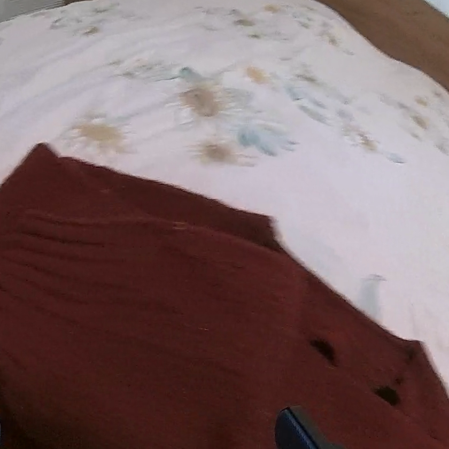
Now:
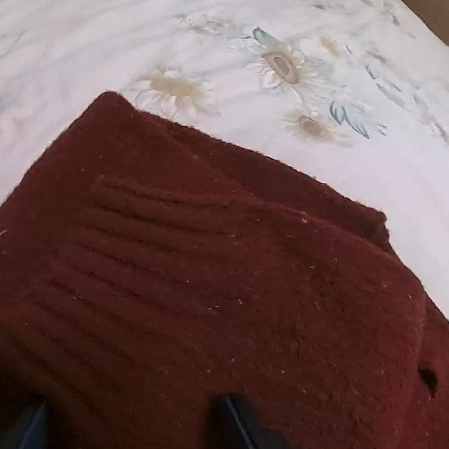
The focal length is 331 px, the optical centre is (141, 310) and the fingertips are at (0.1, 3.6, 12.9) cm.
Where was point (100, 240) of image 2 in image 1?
[24, 255]
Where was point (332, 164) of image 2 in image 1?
[230, 182]
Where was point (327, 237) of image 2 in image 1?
[201, 238]
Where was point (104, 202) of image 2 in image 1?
[28, 229]
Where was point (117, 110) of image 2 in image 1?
[45, 158]
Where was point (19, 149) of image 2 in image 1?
out of view
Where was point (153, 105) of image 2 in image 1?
[80, 150]
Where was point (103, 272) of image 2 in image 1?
[26, 276]
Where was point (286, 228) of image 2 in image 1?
[166, 235]
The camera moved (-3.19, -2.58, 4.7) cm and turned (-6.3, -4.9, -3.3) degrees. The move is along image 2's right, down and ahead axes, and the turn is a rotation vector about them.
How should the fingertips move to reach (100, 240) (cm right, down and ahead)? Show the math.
Match in image 1: (24, 255)
Lens distortion: too large to triangulate
Estimated depth ≈ 12.1 cm
Right of the camera = (x − centre x) × depth ÷ focal length = (100 − 141) × 12.1 ÷ 331 = -1.5 cm
Down from the camera = (y − centre y) × depth ÷ focal length = (240 − 310) × 12.1 ÷ 331 = -2.6 cm
From the fingertips = (right, down, depth) − fingertips = (-1.5, -2.6, 12.1) − (0.1, 3.6, 12.9) = (-1.6, -6.2, -0.8) cm
Between the fingers? no
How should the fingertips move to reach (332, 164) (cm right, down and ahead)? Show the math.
Match in image 1: (230, 182)
Lens distortion: too large to triangulate
Estimated depth ≈ 18.9 cm
Right of the camera ≈ 13.6 cm
Down from the camera ≈ -10.4 cm
From the fingertips = (right, down, depth) − fingertips = (13.6, -10.4, 18.9) − (0.1, 3.6, 12.9) = (13.5, -14.0, 6.0) cm
Between the fingers? no
